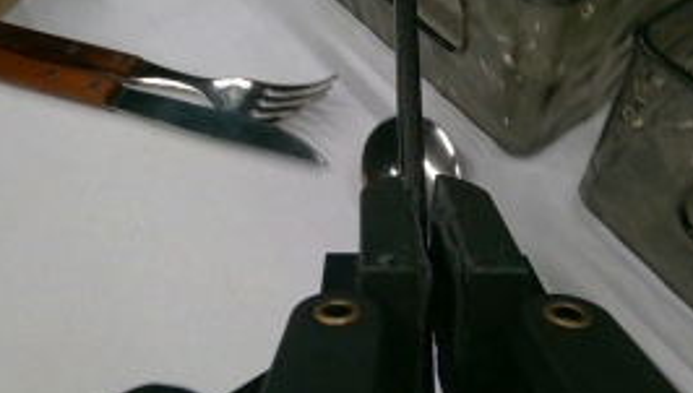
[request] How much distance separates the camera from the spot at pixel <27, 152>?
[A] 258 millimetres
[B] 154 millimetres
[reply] [A] 258 millimetres
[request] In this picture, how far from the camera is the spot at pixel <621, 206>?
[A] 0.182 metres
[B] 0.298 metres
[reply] [A] 0.182 metres
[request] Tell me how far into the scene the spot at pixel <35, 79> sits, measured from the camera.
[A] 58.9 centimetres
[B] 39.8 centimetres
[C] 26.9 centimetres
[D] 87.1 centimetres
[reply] [C] 26.9 centimetres
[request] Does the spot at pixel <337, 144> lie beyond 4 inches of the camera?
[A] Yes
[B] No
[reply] [A] Yes
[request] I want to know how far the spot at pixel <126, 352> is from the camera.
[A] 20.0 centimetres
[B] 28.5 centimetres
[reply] [A] 20.0 centimetres
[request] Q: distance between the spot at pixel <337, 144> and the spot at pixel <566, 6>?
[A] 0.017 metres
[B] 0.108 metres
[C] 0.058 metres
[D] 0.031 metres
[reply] [B] 0.108 metres
